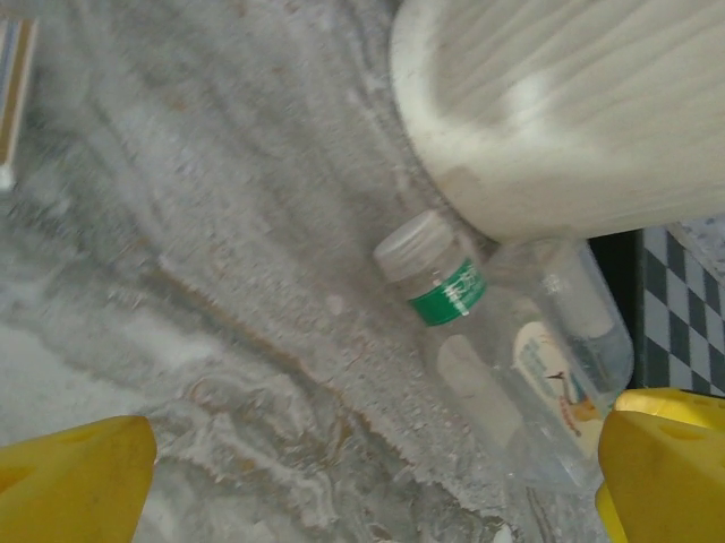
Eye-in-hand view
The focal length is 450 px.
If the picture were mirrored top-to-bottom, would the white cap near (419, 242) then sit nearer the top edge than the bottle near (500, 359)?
no
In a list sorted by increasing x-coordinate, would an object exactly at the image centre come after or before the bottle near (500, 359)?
before
